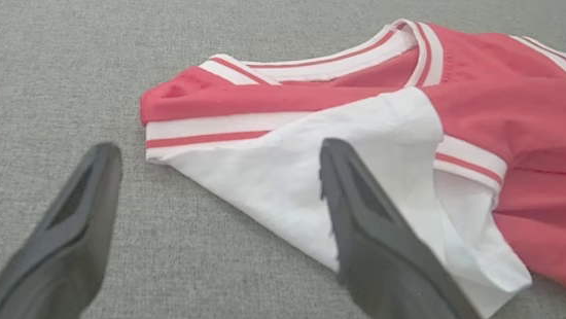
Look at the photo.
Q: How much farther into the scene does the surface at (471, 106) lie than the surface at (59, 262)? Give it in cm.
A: 17.9 cm
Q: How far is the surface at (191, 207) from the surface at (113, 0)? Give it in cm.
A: 17.1 cm
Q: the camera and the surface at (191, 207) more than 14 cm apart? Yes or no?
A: yes
